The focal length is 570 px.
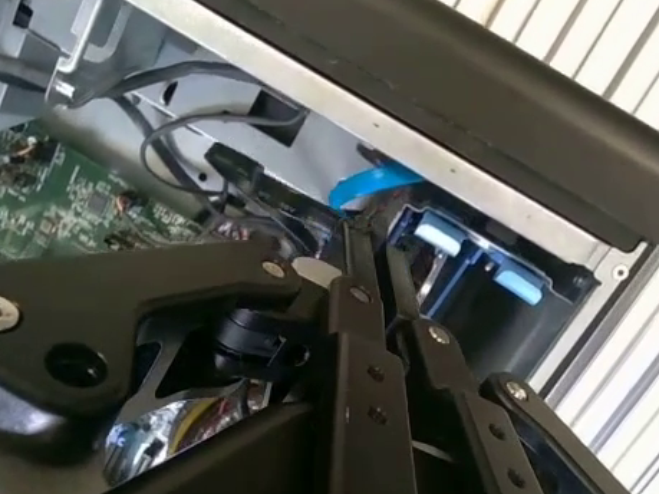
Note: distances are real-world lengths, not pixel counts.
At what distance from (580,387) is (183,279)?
31.2 cm

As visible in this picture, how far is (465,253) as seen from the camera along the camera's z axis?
228 millimetres

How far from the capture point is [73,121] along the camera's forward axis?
37.5cm

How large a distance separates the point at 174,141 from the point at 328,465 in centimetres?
32.1

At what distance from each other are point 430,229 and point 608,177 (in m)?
0.057

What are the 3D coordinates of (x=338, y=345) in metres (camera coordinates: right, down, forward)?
(0.002, 0.017, 0.099)

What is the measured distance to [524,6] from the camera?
0.311m

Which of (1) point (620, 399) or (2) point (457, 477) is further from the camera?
(1) point (620, 399)

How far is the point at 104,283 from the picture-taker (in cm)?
8.7

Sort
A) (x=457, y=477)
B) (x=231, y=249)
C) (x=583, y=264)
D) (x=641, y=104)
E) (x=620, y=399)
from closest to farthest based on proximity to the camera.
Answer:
(x=457, y=477), (x=231, y=249), (x=583, y=264), (x=641, y=104), (x=620, y=399)

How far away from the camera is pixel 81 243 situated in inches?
14.71

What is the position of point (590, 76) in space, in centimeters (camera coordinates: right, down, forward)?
(14.3, -9.3, 31.1)

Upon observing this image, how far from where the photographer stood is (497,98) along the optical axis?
0.573ft

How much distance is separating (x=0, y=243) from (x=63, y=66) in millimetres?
225

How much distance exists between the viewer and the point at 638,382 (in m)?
0.333

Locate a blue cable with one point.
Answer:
(362, 185)

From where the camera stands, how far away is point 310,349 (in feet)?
0.363

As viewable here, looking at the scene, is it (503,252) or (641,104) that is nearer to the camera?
(503,252)
